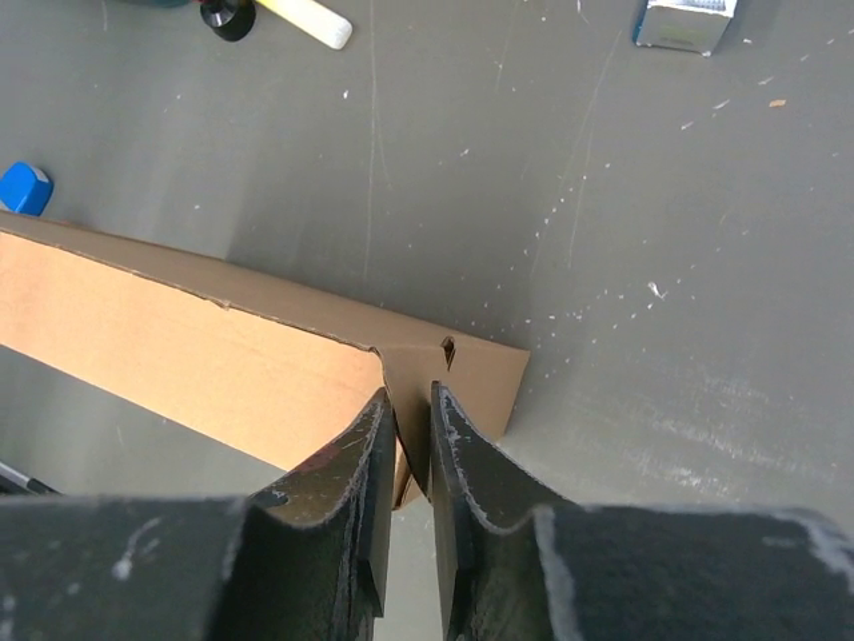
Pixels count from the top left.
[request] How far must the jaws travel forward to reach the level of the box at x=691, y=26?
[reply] To be level with the box at x=691, y=26, the gripper must still advance 10.0 inches.
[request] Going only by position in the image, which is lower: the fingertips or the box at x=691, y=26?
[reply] In the image, the fingertips appear lower than the box at x=691, y=26.
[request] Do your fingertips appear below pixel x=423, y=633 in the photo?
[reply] No.
